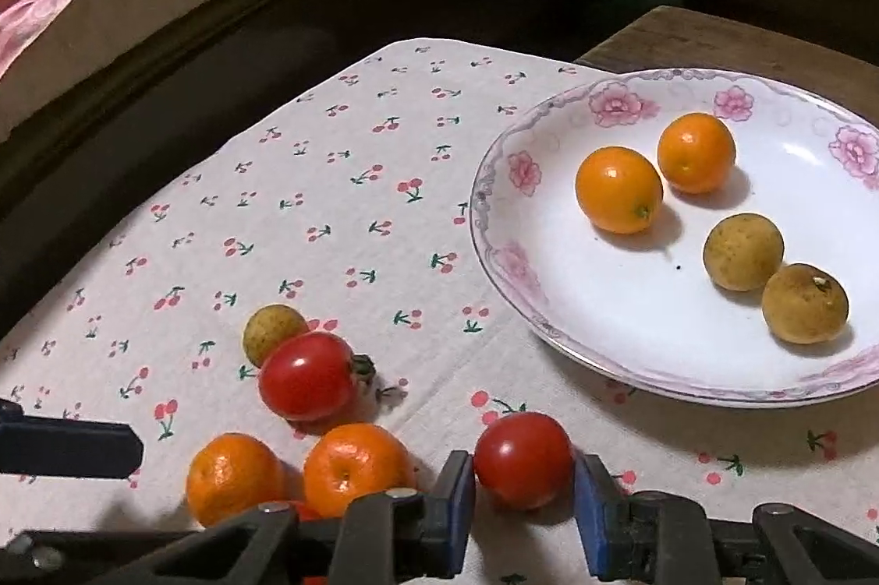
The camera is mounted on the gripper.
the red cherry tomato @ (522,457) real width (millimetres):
24
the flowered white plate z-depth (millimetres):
204
